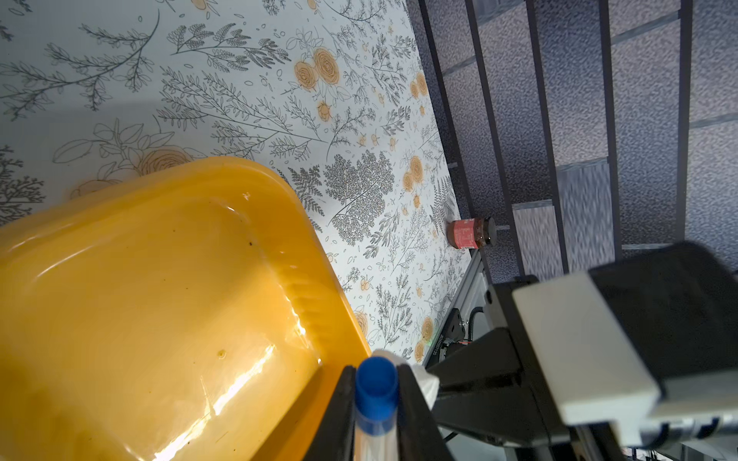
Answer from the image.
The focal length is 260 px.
Q: quick q: the jar or the blue cap at pixel (378,394), which is smaller in real life?
A: blue cap
Q: What depth direction, closer to the camera or farther from it, takes the blue cap at pixel (378,394) to the jar?
A: farther
Q: To reach the jar, which vertical direction in the picture must the blue cap at pixel (378,394) travel?
A: up
